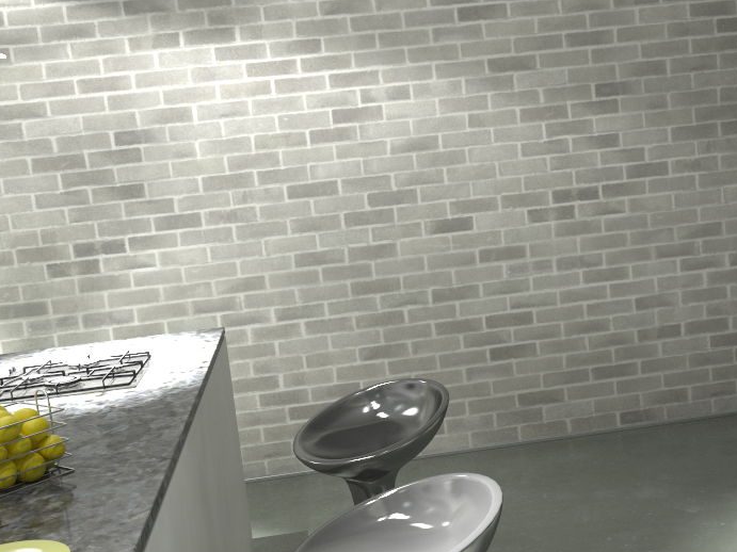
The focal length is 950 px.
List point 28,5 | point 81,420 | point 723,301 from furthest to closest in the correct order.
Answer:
1. point 723,301
2. point 28,5
3. point 81,420

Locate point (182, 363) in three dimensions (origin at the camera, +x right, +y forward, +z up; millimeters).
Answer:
(-611, 3139, -291)

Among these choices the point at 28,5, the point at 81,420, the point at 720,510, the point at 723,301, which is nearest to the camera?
the point at 81,420

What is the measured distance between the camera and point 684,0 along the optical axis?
4837mm

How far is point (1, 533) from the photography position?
5.66 ft

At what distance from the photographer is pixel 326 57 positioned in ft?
15.5

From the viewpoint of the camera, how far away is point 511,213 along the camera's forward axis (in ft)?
16.0

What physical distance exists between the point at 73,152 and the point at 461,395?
90.8 inches

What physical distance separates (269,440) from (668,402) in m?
2.15

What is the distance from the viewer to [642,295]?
4.99m

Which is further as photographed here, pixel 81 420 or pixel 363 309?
pixel 363 309

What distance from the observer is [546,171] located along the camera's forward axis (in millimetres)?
4876

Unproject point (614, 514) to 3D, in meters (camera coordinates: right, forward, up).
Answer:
(1.04, 3.94, -1.00)

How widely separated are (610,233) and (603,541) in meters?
1.82

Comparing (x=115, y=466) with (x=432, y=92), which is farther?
(x=432, y=92)

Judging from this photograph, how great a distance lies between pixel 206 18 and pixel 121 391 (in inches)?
95.7

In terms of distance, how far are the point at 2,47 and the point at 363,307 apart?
2.14 m

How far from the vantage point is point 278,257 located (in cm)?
481

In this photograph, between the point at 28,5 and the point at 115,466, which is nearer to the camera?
the point at 115,466

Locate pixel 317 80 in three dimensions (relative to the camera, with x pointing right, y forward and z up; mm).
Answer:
(-253, 4726, 972)

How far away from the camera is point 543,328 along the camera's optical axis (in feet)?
16.3

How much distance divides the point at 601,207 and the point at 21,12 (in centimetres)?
302

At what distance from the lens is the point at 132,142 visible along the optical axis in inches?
185
